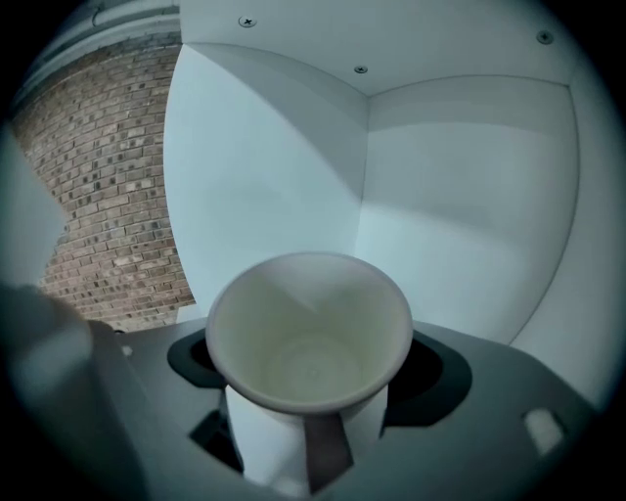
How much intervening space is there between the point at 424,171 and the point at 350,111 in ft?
0.42

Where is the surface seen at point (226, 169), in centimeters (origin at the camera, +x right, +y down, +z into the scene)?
(-8.3, -7.3, 12.1)

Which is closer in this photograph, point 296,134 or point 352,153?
point 296,134

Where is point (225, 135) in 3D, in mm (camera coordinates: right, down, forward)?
(-82, -103, 107)

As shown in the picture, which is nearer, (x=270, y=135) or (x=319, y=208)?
(x=270, y=135)

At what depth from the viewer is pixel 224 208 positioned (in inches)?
5.22

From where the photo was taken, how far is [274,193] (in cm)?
15.5

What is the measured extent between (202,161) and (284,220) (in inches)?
4.12

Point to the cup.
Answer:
(311, 338)

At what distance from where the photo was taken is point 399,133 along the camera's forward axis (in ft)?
0.49

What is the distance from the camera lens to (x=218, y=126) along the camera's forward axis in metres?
0.10

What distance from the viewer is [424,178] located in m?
0.14

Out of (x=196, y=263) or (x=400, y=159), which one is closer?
(x=196, y=263)

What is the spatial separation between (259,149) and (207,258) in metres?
0.13

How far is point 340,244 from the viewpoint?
0.24 meters

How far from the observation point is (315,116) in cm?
14.3

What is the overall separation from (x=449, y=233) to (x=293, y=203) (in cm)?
18.2

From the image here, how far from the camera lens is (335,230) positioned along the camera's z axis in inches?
8.66
